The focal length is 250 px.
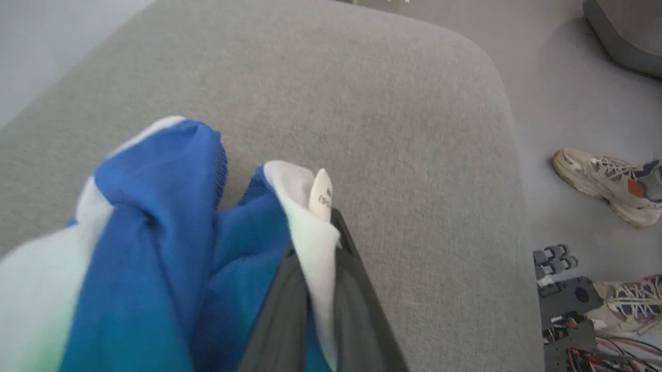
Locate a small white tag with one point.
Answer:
[320,190]

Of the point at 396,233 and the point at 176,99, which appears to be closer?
the point at 396,233

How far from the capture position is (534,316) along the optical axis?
159 millimetres

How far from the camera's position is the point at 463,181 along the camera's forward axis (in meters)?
0.20

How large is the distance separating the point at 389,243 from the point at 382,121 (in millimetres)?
104

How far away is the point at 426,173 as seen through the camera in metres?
0.20

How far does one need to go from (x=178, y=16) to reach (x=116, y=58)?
0.277 ft

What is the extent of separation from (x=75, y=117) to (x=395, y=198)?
10.19 inches

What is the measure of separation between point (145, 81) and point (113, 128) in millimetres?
53

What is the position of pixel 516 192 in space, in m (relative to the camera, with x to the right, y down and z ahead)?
(0.150, 0.011, 0.202)

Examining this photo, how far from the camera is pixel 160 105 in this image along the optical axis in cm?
19.8

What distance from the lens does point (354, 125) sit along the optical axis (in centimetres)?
20.7

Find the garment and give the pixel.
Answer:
(155, 248)

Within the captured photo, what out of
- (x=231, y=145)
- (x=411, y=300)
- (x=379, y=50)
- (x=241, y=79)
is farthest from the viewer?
(x=379, y=50)

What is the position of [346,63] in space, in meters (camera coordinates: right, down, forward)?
(0.016, -0.112, 0.246)

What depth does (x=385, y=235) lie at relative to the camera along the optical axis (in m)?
0.17

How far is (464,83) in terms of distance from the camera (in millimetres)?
256

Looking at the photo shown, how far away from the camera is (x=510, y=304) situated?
0.529 feet

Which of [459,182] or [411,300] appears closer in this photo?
[411,300]
